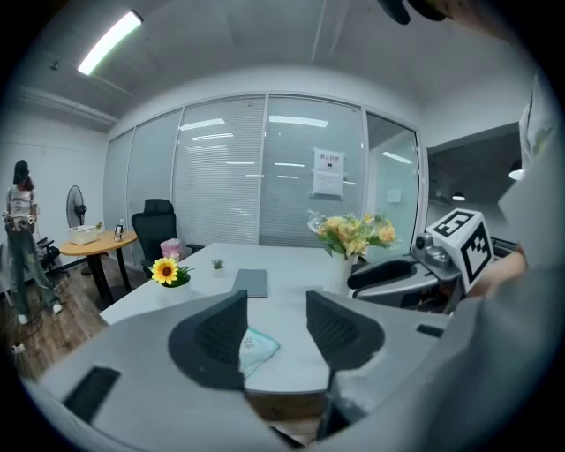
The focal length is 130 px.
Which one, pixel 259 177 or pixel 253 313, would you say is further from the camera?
pixel 259 177

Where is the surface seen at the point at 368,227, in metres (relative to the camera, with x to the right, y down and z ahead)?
(0.231, 0.005, 0.318)

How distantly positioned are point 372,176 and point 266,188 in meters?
1.686

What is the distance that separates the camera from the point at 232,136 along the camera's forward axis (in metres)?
1.194

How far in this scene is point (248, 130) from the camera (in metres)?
1.188

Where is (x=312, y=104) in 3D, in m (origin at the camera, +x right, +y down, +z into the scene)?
(0.344, -1.326, 1.140)

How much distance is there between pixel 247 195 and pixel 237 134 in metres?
0.664

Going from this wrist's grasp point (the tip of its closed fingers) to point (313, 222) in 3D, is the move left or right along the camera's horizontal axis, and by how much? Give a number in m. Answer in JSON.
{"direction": "right", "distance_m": 0.089}

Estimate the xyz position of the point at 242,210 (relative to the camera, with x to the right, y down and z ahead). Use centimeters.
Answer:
(-39.7, -15.3, 131.6)

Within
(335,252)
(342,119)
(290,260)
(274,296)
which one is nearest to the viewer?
(335,252)

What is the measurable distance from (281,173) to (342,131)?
82.8 centimetres

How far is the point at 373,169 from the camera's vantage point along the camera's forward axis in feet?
5.745

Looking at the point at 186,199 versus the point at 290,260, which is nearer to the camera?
the point at 290,260

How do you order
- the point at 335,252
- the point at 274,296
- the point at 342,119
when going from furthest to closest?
the point at 342,119 > the point at 274,296 > the point at 335,252

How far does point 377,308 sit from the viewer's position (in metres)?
0.063

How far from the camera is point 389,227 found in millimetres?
301

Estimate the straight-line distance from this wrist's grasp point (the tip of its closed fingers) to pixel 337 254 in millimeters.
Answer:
295

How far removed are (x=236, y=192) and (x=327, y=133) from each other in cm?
114.0

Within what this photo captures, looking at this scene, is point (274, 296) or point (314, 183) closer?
point (274, 296)

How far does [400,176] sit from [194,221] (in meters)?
2.850

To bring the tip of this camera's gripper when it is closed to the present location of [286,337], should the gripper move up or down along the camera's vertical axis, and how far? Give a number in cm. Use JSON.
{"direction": "down", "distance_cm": 26.0}

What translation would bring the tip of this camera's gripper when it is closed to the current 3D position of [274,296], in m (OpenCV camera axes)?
(-0.037, 0.229, 0.385)

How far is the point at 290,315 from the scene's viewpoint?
15.50 inches

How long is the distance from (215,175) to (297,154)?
0.855m

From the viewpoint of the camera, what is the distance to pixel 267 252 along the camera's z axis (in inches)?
37.99

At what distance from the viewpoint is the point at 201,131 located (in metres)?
1.167

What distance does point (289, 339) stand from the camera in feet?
0.987
